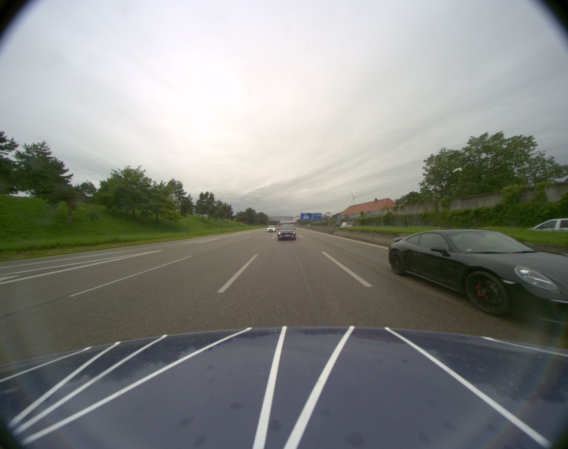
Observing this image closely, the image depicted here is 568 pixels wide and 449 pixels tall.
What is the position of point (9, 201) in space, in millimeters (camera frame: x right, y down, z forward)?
(-33015, -3022, 23873)

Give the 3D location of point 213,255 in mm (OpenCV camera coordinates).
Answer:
(-4106, 1659, 11463)

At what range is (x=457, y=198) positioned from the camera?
3466cm

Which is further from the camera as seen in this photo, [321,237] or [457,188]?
[457,188]

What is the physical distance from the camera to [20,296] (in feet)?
17.2

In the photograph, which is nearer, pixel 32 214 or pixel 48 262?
pixel 48 262

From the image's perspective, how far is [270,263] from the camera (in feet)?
28.3

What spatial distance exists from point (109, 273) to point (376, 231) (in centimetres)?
1523

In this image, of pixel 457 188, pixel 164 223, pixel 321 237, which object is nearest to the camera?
pixel 321 237

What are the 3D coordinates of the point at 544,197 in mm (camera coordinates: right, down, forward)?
(30795, -3422, 23725)

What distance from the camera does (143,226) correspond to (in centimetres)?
3562

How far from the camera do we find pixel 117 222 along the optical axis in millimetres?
32102

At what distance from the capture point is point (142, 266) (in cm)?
880

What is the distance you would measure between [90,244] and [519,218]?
162 ft

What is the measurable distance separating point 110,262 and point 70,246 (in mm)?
13316

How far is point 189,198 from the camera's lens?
50205 mm

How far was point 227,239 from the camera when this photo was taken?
24.8 m

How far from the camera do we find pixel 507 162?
96.8 feet

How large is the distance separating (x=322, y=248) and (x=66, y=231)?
29.9 meters

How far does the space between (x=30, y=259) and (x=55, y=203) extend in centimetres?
1734

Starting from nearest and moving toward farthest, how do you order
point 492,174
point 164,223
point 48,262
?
point 48,262
point 492,174
point 164,223

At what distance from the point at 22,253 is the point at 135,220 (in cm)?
2322

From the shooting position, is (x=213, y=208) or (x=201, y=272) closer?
(x=201, y=272)
